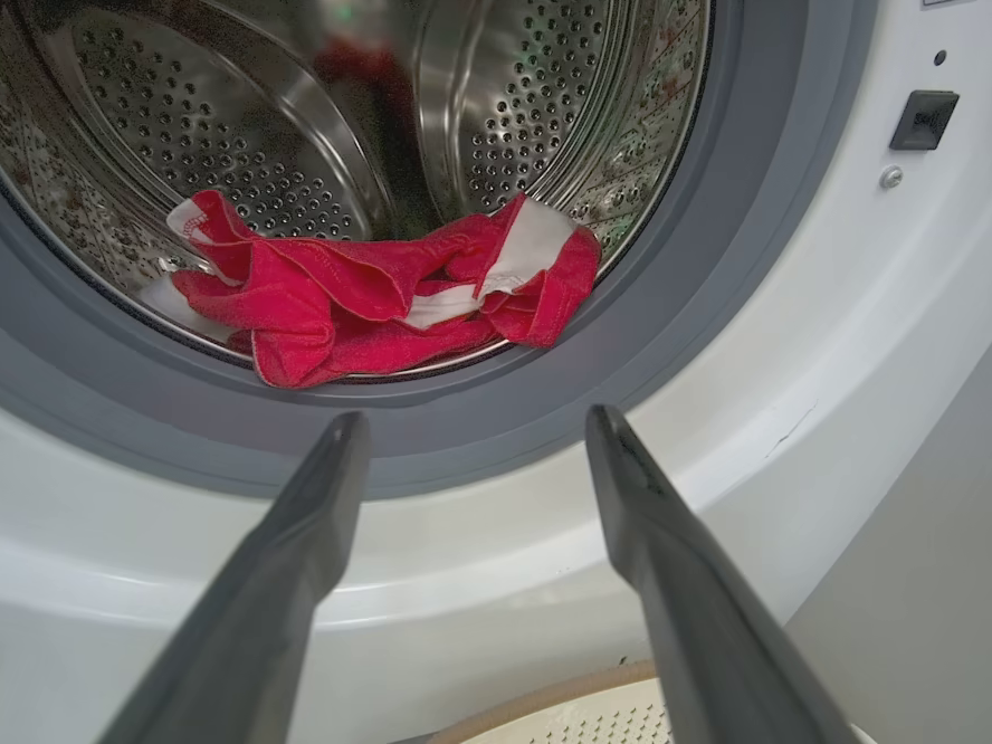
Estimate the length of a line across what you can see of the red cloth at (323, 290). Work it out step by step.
Actual size ~ 19.5 cm
Endpoints: (177, 288), (588, 294)
Size in the image = sqrt((588 - 177)**2 + (294 - 288)**2) = 411 px
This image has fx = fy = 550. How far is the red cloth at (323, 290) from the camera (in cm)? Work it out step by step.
Depth = focal length * actual size / size in the image = 550 * 19.5 / 411 = 26.1 cm
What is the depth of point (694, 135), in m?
0.218
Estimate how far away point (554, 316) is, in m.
0.259
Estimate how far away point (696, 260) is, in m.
0.219
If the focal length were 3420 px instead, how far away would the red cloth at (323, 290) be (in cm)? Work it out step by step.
Depth = focal length * actual size / size in the image = 3420 * 19.5 / 411 = 162.3 cm
